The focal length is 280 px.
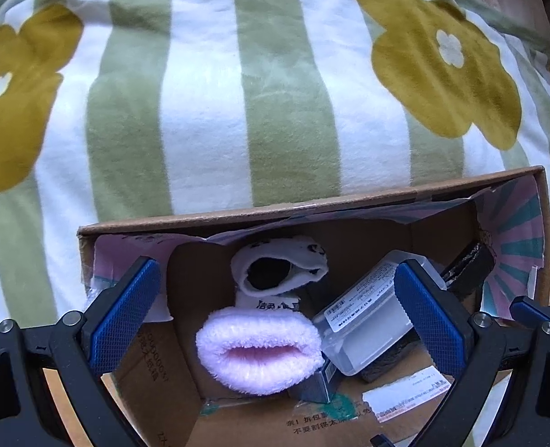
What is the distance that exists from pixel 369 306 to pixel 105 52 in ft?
1.061

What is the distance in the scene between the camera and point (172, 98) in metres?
0.194

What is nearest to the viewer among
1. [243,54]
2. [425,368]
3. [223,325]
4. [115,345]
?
[115,345]

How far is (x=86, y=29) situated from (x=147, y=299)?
1.022 ft

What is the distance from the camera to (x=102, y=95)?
187 millimetres

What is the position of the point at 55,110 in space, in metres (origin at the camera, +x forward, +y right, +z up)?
(0.181, -0.204, 0.094)

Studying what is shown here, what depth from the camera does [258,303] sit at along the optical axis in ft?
0.631

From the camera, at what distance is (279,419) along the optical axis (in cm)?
17.7

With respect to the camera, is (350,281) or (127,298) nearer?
(127,298)

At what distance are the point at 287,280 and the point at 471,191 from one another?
0.132 m

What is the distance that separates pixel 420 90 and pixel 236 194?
0.208 m

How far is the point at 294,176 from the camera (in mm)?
212

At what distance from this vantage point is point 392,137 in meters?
0.214

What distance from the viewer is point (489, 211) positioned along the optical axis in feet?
0.689

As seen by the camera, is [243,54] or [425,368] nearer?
[425,368]

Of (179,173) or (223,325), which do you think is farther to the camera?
(179,173)

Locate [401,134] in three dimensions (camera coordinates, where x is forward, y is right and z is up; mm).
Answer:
(214, 110, 75)

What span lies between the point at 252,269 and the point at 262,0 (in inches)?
10.83

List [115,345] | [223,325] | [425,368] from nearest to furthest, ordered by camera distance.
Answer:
[115,345] → [223,325] → [425,368]

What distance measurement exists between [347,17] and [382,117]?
5.33 inches

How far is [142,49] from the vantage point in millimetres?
211

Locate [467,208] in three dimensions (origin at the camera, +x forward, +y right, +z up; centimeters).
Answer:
(22.9, 19.2, 0.8)

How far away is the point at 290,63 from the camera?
0.227 meters
